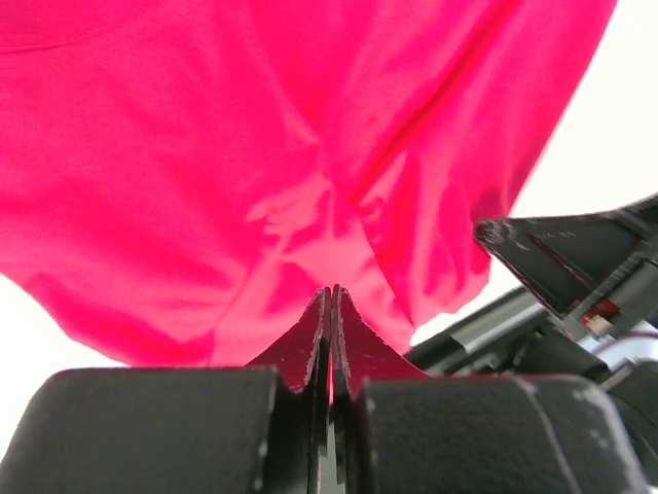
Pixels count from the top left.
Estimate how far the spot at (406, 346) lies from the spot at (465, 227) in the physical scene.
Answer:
~0.099 metres
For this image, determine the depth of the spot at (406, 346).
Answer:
~0.303 metres
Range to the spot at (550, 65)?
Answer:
~0.259 metres
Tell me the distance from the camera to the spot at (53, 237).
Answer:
~0.174 metres
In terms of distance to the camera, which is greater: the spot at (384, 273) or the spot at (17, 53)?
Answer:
The spot at (384, 273)
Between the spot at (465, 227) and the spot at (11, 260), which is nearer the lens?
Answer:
The spot at (11, 260)
